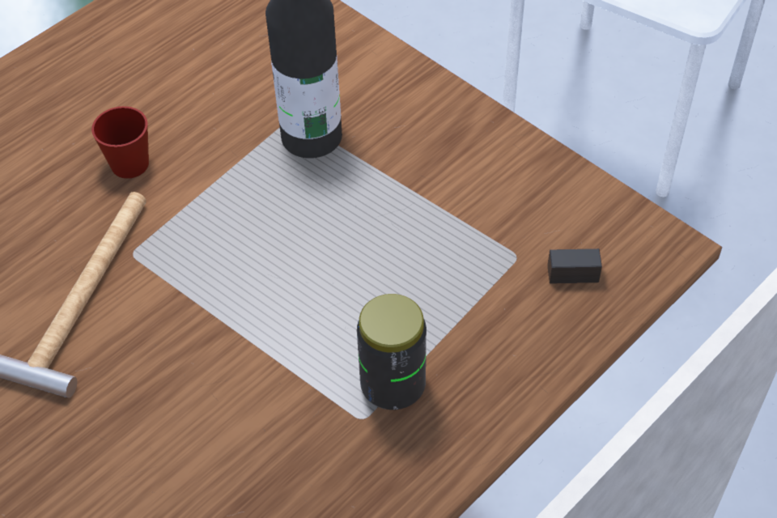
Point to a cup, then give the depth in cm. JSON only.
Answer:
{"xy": [121, 133], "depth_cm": 173.0}

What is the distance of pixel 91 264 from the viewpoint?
1.602m

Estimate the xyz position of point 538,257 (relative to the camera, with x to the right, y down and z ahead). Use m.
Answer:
(0.198, -0.002, 1.628)

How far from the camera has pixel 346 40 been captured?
1889mm

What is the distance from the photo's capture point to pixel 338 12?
6.328 feet

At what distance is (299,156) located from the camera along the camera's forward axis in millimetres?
1743

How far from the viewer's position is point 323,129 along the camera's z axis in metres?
1.704

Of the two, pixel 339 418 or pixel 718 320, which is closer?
pixel 339 418

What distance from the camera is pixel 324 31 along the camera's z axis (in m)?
1.573

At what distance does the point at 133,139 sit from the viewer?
5.703 ft

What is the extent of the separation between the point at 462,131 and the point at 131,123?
1.534 feet

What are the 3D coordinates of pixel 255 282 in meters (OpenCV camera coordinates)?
(-0.174, 0.030, 1.611)

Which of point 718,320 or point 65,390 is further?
point 718,320

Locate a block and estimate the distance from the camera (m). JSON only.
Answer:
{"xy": [574, 265], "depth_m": 1.573}

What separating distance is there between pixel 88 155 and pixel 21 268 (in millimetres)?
208

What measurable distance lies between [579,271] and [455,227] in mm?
184

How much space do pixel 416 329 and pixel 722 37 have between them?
1.808 meters

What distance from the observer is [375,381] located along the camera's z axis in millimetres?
1443

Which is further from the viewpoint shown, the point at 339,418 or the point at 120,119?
the point at 120,119
